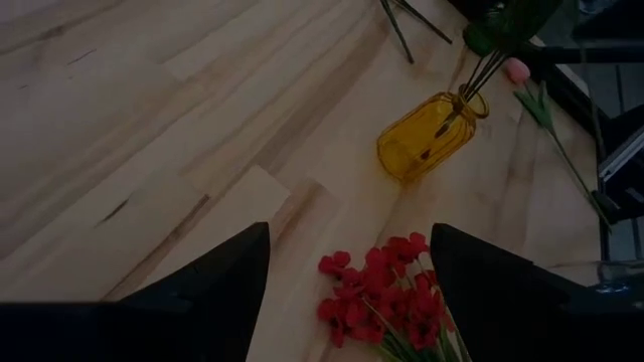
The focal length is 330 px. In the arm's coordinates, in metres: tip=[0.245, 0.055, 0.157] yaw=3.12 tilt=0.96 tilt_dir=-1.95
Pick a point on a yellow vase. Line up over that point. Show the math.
Yellow vase: at (421, 140)
Going straight down, the gripper lands at: (238, 311)
Offset right in the image ≈ 0.143 m
Offset up in the image ≈ 0.159 m
Image right, in the arm's axes = (cos(yaw), sin(yaw)) = (cos(3.12), sin(3.12)) = (-1.000, 0.022)
Image up, in the arm's axes = (-sin(yaw), cos(yaw)) = (-0.022, -1.000)
Move = offset right × image right + offset up × image up = 0.143 × (-1.000, 0.022) + 0.159 × (-0.022, -1.000) = (-0.146, -0.156) m
Goal = tip + move = (0.245, 0.055) + (-0.146, -0.156) = (0.099, -0.101) m
Distance to move = √((-0.146)² + (-0.156)²) = 0.214 m
Lined up before moving (within 0.02 m)? 0.214 ≥ 0.02, so no
